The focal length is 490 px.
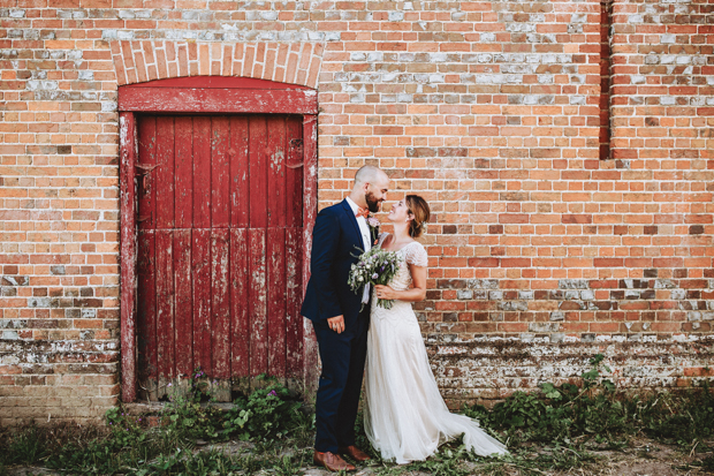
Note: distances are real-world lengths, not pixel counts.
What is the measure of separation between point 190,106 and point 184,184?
0.72 metres

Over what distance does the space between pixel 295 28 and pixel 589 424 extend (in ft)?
14.2

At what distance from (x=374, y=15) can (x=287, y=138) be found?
1368 mm

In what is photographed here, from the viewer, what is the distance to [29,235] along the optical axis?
4.41m

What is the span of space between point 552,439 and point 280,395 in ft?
7.83

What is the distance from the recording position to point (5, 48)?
14.4 ft

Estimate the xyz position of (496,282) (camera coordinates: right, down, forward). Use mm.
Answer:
(1296, 416, 4582)

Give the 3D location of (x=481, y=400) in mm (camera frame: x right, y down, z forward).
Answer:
(1149, 1493, 4547)

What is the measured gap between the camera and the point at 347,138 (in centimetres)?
450

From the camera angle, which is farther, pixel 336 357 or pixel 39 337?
pixel 39 337

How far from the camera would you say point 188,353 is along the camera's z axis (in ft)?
15.2

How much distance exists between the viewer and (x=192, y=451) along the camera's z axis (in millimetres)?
4086

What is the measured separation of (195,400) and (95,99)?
2849 mm

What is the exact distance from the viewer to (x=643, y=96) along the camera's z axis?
15.1 feet

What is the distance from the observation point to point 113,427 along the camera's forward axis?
4316 mm

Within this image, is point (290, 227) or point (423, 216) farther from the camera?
point (290, 227)

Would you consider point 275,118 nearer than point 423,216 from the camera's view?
No

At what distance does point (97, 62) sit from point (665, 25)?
16.9 ft

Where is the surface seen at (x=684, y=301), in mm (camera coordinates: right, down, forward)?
(3066, 593, 4629)

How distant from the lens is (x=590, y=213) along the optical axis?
458 cm

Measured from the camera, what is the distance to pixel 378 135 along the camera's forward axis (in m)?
4.51
